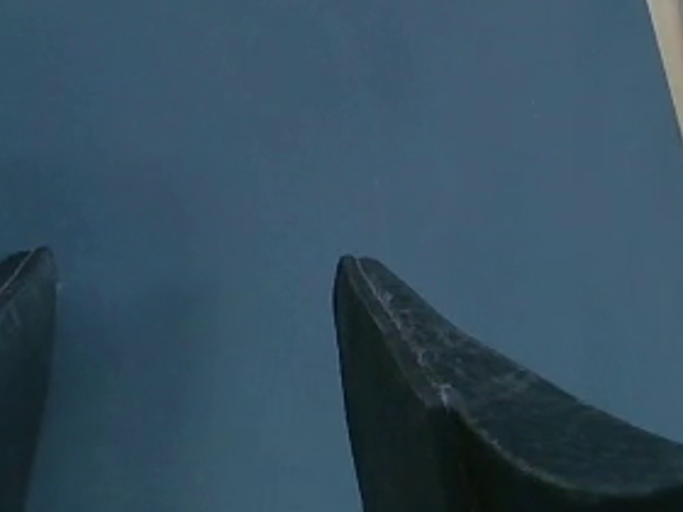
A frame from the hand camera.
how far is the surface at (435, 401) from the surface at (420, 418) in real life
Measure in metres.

About 0.003 m

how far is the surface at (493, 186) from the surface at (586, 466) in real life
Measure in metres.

About 0.226 m

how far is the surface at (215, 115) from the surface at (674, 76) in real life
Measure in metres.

About 0.449 m

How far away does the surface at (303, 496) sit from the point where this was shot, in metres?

About 0.212 m

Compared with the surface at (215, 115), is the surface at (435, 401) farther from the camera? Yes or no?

No

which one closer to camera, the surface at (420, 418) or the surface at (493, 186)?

The surface at (420, 418)

